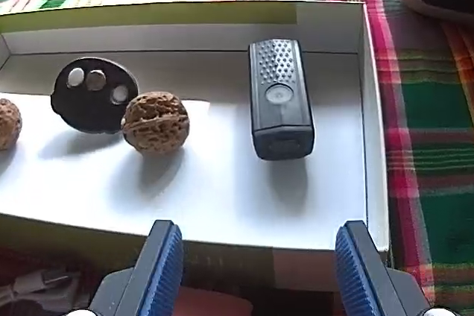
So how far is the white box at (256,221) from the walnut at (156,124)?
6.1 centimeters
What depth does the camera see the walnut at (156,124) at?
Estimated at 20.1 centimeters.
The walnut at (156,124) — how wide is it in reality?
Roughly 3.1 centimeters.
